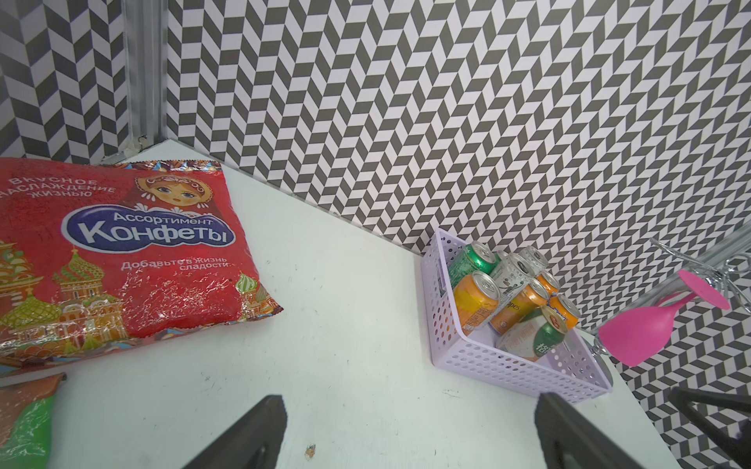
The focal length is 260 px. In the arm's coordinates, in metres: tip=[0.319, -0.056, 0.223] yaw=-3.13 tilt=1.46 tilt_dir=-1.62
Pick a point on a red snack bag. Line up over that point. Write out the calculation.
Red snack bag: at (126, 262)
Spot straight below the gripper: below the picture
Error right in the picture ≈ -0.195 m
Error up in the picture ≈ 0.146 m
Picture right, in the arm's axes = (cos(yaw), sin(yaw)) = (cos(-3.13), sin(-3.13)) = (-1.000, -0.012)
Picture up, in the arm's axes = (-sin(yaw), cos(yaw)) = (0.012, -1.000)
Move = error right * picture right + error up * picture up = -0.195 * (-1.000, -0.012) + 0.146 * (0.012, -1.000) = (0.197, -0.144) m
Target = tip + move = (0.319, -0.056) + (0.197, -0.144) = (0.516, -0.200) m
Distance to move = sqrt(0.197^2 + (-0.144)^2) = 0.244 m
Lined up to begin with (within 0.02 m)? 0.244 >= 0.02, so no
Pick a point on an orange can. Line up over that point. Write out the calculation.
Orange can: at (533, 297)
Spot straight below the gripper: below the picture
Error right in the picture ≈ 0.319 m
Error up in the picture ≈ 0.293 m
Picture right, in the arm's axes = (cos(yaw), sin(yaw)) = (cos(-3.13), sin(-3.13)) = (-1.000, -0.012)
Picture up, in the arm's axes = (-sin(yaw), cos(yaw)) = (0.012, -1.000)
Move = error right * picture right + error up * picture up = 0.319 * (-1.000, -0.012) + 0.293 * (0.012, -1.000) = (-0.315, -0.297) m
Target = tip + move = (0.319, -0.056) + (-0.315, -0.297) = (0.004, -0.353) m
Distance to move = sqrt((-0.315)^2 + (-0.297)^2) = 0.433 m
Lined up to begin with (within 0.02 m)? 0.433 >= 0.02, so no
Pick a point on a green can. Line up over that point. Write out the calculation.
Green can: at (536, 334)
Spot straight below the gripper: below the picture
Error right in the picture ≈ 0.316 m
Error up in the picture ≈ 0.234 m
Picture right, in the arm's axes = (cos(yaw), sin(yaw)) = (cos(-3.13), sin(-3.13)) = (-1.000, -0.012)
Picture up, in the arm's axes = (-sin(yaw), cos(yaw)) = (0.012, -1.000)
Move = error right * picture right + error up * picture up = 0.316 * (-1.000, -0.012) + 0.234 * (0.012, -1.000) = (-0.313, -0.238) m
Target = tip + move = (0.319, -0.056) + (-0.313, -0.238) = (0.006, -0.294) m
Distance to move = sqrt((-0.313)^2 + (-0.238)^2) = 0.393 m
Lined up to begin with (within 0.02 m)? 0.393 >= 0.02, so no
